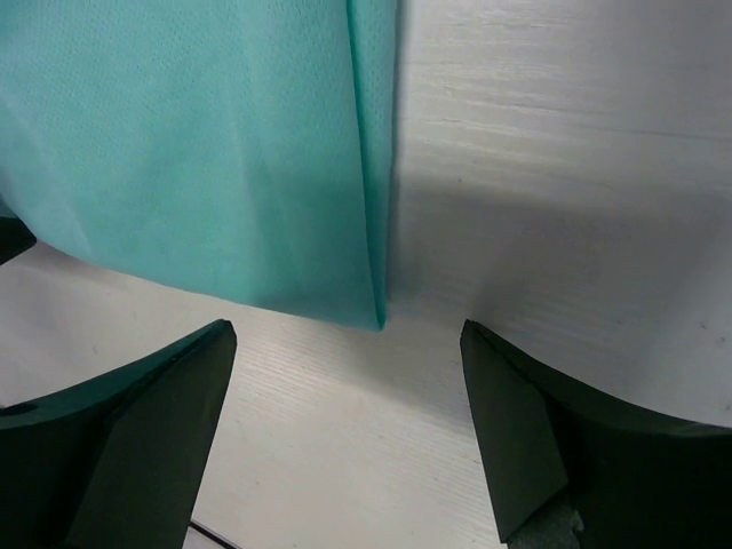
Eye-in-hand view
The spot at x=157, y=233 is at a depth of 17.0 cm.
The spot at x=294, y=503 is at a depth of 28.7 cm.
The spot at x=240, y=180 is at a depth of 14.1 cm.
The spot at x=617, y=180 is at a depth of 10.6 cm.
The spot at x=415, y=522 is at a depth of 23.0 cm.
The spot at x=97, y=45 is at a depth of 13.6 cm.
